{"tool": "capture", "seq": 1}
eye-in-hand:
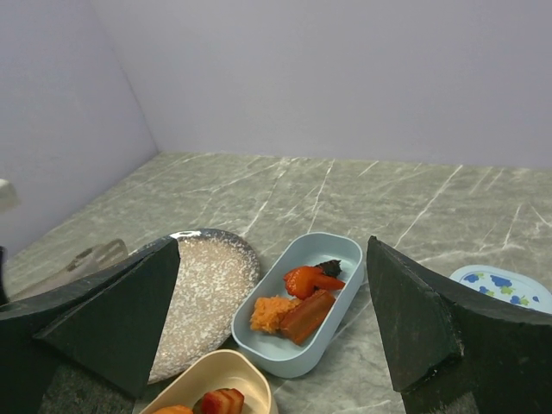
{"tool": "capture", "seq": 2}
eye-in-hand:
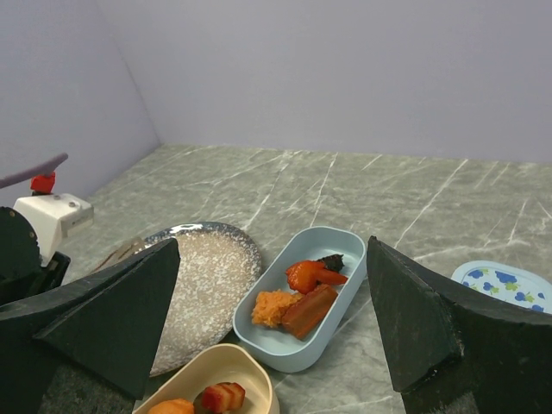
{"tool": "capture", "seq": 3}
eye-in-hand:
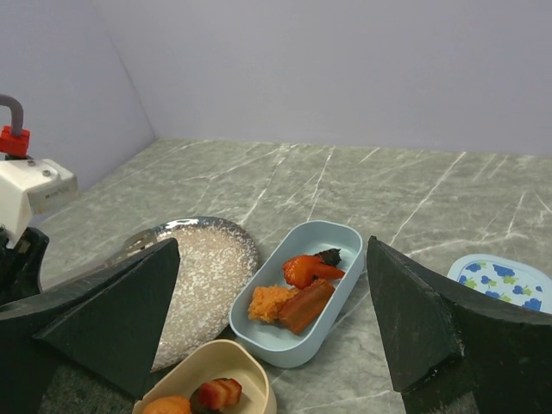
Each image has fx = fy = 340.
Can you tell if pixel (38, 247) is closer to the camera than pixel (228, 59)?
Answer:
Yep
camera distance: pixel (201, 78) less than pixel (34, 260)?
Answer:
Nope
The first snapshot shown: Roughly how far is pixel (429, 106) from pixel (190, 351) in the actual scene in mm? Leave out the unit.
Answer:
523
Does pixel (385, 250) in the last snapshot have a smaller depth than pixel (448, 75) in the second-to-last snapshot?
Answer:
Yep
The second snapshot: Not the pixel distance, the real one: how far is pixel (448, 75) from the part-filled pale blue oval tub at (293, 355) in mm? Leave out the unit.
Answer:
477
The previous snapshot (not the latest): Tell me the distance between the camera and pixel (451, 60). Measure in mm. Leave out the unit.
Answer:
518
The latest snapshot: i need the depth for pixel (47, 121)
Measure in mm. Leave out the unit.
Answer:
747
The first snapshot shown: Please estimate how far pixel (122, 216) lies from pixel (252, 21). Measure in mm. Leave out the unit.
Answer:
476
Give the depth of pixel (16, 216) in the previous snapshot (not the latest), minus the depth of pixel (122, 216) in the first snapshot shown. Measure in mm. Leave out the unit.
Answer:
-467
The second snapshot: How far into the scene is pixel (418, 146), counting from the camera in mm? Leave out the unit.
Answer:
622
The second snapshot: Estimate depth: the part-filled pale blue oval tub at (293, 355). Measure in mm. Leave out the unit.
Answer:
327
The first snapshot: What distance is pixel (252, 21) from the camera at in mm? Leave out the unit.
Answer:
637
